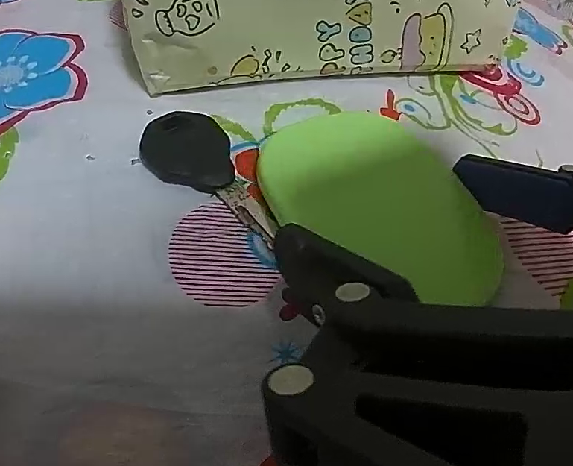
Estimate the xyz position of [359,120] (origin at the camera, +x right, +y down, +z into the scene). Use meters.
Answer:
(0.030, -0.043, 0.176)

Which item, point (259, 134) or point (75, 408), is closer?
point (75, 408)

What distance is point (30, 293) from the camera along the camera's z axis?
4.68 inches

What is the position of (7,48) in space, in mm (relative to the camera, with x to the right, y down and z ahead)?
(-143, -99, 195)

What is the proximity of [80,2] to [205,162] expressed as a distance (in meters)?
0.166

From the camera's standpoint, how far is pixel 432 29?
0.196 metres

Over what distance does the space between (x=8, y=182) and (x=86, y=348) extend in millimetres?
73

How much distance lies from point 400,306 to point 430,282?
5.5cm

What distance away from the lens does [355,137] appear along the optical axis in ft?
0.556

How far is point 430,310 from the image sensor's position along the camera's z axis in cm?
8.2

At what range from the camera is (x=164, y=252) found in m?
0.136

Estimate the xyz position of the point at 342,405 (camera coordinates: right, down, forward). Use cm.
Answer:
(1.0, 2.6, 6.8)

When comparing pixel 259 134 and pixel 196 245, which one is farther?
pixel 259 134

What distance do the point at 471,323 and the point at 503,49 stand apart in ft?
0.687

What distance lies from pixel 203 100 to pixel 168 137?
0.031 meters

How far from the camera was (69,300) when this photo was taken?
0.120 metres

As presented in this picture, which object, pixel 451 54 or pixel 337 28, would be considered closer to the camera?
pixel 337 28

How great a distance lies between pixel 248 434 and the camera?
4.26 inches

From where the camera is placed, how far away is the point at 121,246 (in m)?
0.135

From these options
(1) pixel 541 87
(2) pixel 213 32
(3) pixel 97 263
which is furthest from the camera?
(1) pixel 541 87

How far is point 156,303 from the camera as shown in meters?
0.125

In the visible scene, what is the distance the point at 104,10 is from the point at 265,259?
0.619 ft

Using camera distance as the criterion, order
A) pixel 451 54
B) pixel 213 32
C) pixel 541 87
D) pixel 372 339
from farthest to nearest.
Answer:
1. pixel 541 87
2. pixel 451 54
3. pixel 213 32
4. pixel 372 339
